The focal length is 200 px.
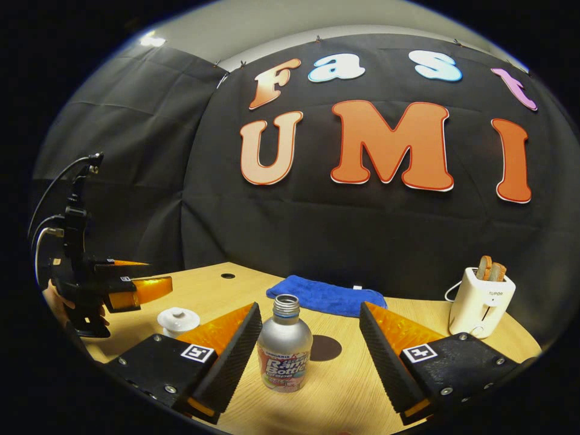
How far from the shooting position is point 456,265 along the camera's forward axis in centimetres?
35.2

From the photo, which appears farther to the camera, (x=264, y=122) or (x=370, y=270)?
(x=264, y=122)

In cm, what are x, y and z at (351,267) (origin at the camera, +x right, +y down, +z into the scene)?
(17.6, 16.5, 51.7)

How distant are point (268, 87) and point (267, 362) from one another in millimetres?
947

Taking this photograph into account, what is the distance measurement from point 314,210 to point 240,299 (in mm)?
349

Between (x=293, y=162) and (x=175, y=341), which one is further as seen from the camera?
(x=293, y=162)

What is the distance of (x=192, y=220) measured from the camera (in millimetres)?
796

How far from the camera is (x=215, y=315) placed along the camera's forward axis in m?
0.350

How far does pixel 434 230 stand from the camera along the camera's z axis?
38.3 centimetres

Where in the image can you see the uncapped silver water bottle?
[284,353]

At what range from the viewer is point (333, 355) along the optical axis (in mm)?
245

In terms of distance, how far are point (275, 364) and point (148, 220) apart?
0.872 m

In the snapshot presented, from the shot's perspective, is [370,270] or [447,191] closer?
[447,191]

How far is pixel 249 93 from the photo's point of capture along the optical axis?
0.695 m

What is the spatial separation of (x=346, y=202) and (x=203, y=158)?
0.701 m

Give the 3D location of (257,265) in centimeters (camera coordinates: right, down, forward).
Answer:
(-12.4, 20.3, 69.9)

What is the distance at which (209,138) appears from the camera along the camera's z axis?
805 millimetres

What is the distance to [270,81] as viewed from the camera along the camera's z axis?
63.6 cm
